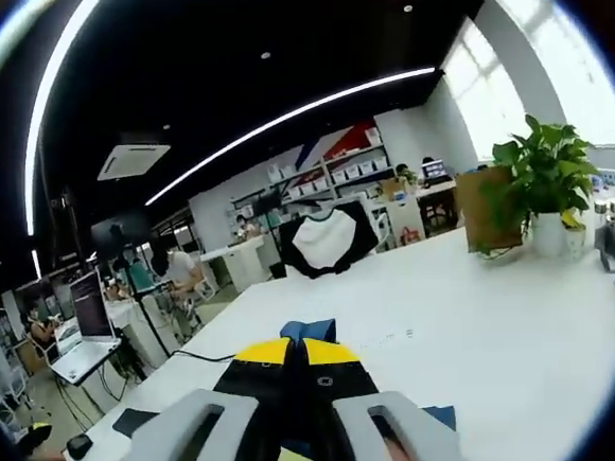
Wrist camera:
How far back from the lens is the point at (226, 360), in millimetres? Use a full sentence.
Along the camera's viewing axis, the point at (226, 360) is 486 millimetres out.

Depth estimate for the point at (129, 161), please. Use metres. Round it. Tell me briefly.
The point at (129, 161) sits 2.27 metres from the camera.

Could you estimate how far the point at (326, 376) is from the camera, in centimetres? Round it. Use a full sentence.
Along the camera's viewing axis, the point at (326, 376) is 7 centimetres out.

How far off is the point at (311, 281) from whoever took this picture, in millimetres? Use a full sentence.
Seen from the camera, the point at (311, 281) lies at a depth of 914 millimetres.

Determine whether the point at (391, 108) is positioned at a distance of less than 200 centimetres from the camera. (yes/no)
No

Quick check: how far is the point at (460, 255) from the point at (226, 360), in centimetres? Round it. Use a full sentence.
The segment joining the point at (460, 255) and the point at (226, 360) has a length of 77 centimetres.

